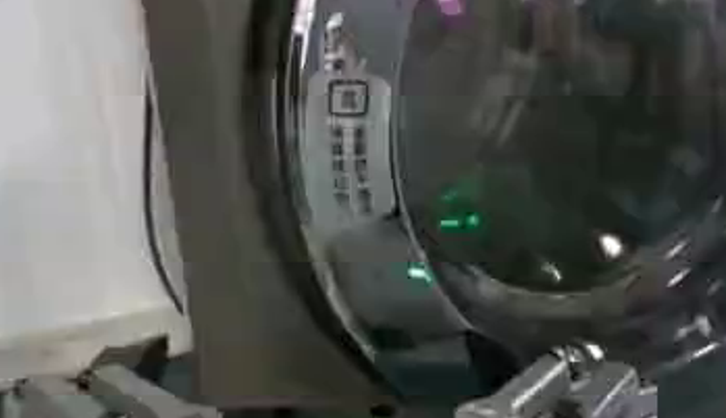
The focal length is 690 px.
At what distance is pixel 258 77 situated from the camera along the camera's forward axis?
0.522m

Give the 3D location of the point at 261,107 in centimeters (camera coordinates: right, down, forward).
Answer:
(-8.1, -8.0, 52.9)

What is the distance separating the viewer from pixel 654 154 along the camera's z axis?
0.607 meters

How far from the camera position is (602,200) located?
61.0cm

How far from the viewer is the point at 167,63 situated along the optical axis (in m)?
0.530

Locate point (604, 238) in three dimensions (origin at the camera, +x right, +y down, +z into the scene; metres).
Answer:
(0.204, 0.024, 0.614)

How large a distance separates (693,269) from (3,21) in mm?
1401

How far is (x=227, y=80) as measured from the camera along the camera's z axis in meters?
0.526

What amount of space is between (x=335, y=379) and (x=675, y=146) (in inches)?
13.71

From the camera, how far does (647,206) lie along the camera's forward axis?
2.021 ft

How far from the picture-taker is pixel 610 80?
0.592 m

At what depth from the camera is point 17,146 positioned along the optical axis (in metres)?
1.475

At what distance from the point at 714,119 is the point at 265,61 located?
0.379 meters

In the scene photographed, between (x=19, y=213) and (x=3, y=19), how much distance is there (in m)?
0.438

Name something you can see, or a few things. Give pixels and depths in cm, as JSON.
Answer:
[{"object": "door", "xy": [625, 67], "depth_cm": 59.1}]
